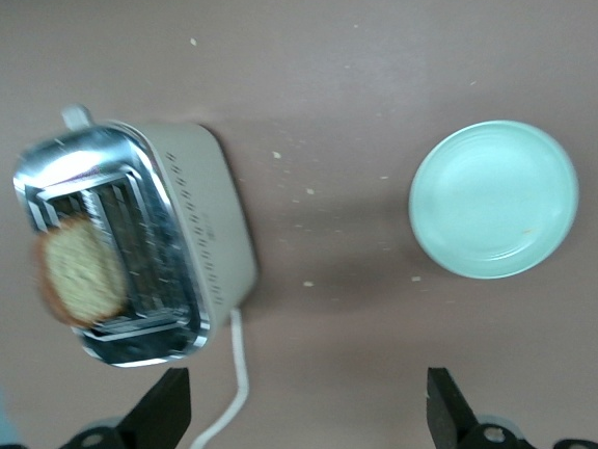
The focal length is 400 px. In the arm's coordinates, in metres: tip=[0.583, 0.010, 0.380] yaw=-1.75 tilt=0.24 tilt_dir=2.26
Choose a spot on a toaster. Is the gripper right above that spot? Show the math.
Toaster: pixel (151, 183)
Spot straight below the gripper: (371, 193)
Error right in the image ≈ -0.192 m
Error up in the image ≈ 0.044 m
Image right, in the arm's axes = (cos(yaw), sin(yaw)) = (cos(-1.75), sin(-1.75)) = (-0.178, -0.984)
Image up, in the arm's axes = (-sin(yaw), cos(yaw)) = (0.984, -0.178)
Move = error right * image right + error up * image up = -0.192 * (-0.178, -0.984) + 0.044 * (0.984, -0.178) = (0.077, 0.181) m
New position = tip + move = (0.583, 0.010) + (0.077, 0.181) = (0.660, 0.191) m
Distance to move = sqrt(0.077^2 + 0.181^2) = 0.197 m
Lined up (within 0.02 m)? 0.197 >= 0.02, so no
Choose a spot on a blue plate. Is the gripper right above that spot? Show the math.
Blue plate: pixel (492, 206)
Spot straight below the gripper: (371, 193)
Error right in the image ≈ 0.153 m
Error up in the image ≈ -0.014 m
Image right, in the arm's axes = (cos(yaw), sin(yaw)) = (cos(-1.75), sin(-1.75)) = (-0.178, -0.984)
Image up, in the arm's axes = (-sin(yaw), cos(yaw)) = (0.984, -0.178)
Move = error right * image right + error up * image up = 0.153 * (-0.178, -0.984) + (-0.014) * (0.984, -0.178) = (-0.041, -0.148) m
New position = tip + move = (0.583, 0.010) + (-0.041, -0.148) = (0.542, -0.138) m
Distance to move = sqrt((-0.041)^2 + (-0.148)^2) = 0.154 m
Lined up (within 0.02 m)? 0.154 >= 0.02, so no
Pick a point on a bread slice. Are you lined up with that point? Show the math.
Bread slice: pixel (81, 276)
Spot straight below the gripper: (371, 193)
Error right in the image ≈ -0.262 m
Error up in the image ≈ -0.040 m
Image right, in the arm's axes = (cos(yaw), sin(yaw)) = (cos(-1.75), sin(-1.75)) = (-0.178, -0.984)
Image up, in the arm's axes = (-sin(yaw), cos(yaw)) = (0.984, -0.178)
Move = error right * image right + error up * image up = -0.262 * (-0.178, -0.984) + (-0.040) * (0.984, -0.178) = (0.007, 0.265) m
New position = tip + move = (0.583, 0.010) + (0.007, 0.265) = (0.590, 0.275) m
Distance to move = sqrt(0.007^2 + 0.265^2) = 0.265 m
Lined up (within 0.02 m)? 0.265 >= 0.02, so no
